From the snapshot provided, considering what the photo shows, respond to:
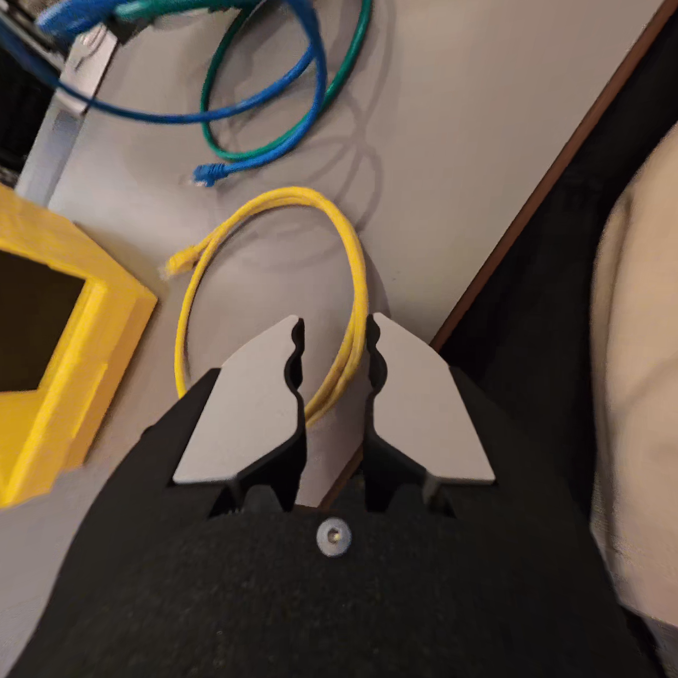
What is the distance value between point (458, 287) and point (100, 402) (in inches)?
12.13

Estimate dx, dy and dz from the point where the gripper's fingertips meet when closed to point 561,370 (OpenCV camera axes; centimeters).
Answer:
(13.6, 2.9, 2.9)

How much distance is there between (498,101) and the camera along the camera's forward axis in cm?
14.7

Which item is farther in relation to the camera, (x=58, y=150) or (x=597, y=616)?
(x=58, y=150)

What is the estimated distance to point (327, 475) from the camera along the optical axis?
0.16m

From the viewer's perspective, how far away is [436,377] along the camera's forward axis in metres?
0.09

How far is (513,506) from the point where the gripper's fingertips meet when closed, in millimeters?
103

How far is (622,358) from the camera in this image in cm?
13.8

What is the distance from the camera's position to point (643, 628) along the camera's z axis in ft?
0.47

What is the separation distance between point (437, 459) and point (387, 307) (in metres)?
0.10

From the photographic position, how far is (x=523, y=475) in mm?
62

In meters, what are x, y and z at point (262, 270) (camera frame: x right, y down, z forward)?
(-0.056, -0.050, 0.207)

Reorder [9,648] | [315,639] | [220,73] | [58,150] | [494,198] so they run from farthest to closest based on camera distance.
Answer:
[58,150] > [9,648] > [220,73] > [494,198] > [315,639]

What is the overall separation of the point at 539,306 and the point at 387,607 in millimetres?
195

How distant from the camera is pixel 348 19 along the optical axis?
0.665ft

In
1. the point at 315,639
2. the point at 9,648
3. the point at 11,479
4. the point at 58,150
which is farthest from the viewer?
the point at 58,150

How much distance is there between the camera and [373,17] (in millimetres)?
192

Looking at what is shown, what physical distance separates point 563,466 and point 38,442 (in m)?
0.37

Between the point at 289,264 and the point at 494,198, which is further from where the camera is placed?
the point at 289,264

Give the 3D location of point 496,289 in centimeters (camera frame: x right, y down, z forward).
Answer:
(10.5, -3.3, 19.1)

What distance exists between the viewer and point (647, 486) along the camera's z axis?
0.389 feet

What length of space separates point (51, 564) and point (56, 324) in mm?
241

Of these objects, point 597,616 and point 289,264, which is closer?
point 597,616

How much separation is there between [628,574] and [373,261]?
186 millimetres

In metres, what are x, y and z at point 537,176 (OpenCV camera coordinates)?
(0.094, -0.077, 0.134)

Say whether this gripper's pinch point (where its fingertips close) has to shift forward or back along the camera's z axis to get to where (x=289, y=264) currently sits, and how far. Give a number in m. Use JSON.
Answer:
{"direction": "forward", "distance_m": 0.053}

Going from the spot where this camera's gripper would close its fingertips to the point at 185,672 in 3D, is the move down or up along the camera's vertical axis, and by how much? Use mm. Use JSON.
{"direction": "down", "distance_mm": 52}
